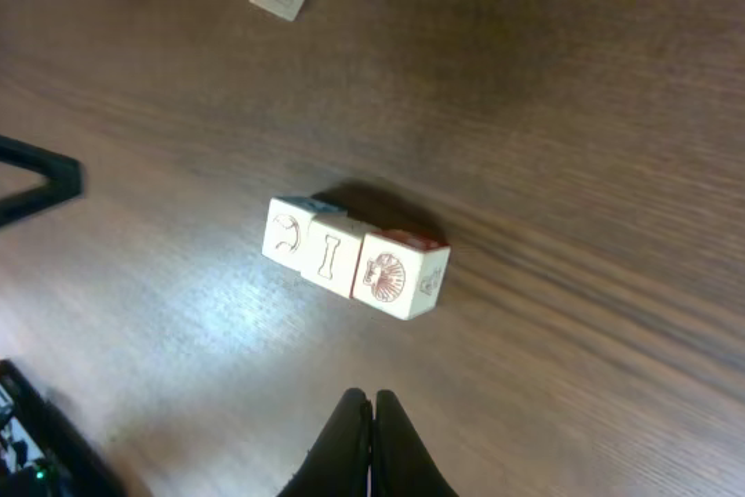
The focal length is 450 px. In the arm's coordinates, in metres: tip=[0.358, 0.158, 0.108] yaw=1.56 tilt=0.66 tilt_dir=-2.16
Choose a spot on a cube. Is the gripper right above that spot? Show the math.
Cube: pixel (403, 260)
Going straight down, the gripper lands at: (513, 310)
Offset right in the picture ≈ -0.037 m
Offset up in the picture ≈ 0.022 m
Picture right, in the arm's axes = (cos(yaw), sin(yaw)) = (cos(1.56), sin(1.56)) = (0.011, 1.000)
Picture up, in the arm's axes = (-sin(yaw), cos(yaw)) = (-1.000, 0.011)
Move = offset right * picture right + offset up * picture up = -0.037 * (0.011, 1.000) + 0.022 * (-1.000, 0.011) = (-0.022, -0.037) m
Target = tip + move = (0.358, 0.158) + (-0.022, -0.037) = (0.336, 0.121) m
Length of the move = sqrt((-0.022)^2 + (-0.037)^2) = 0.043 m
Lined up (within 0.02 m)? 0.043 >= 0.02, so no
